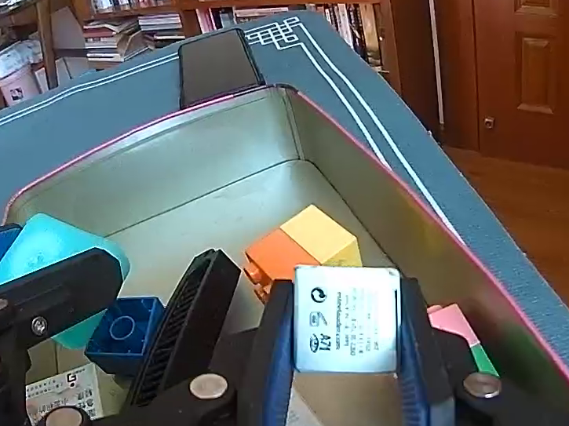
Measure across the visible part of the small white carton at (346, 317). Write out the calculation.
Real size ≈ 2.4 cm
Opposite edges: (345, 373), (347, 267)
Size in pixels = √((347 − 345)² + (373 − 267)²) = 106 px
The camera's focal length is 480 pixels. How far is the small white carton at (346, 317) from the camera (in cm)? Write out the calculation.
Depth = focal length × real size / size in pixels = 480 × 2.4 / 106 = 10.9 cm
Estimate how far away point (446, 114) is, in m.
1.477
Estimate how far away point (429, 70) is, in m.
1.389
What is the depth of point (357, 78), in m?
0.393
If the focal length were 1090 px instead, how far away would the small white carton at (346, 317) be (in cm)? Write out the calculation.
Depth = focal length × real size / size in pixels = 1090 × 2.4 / 106 = 24.7 cm
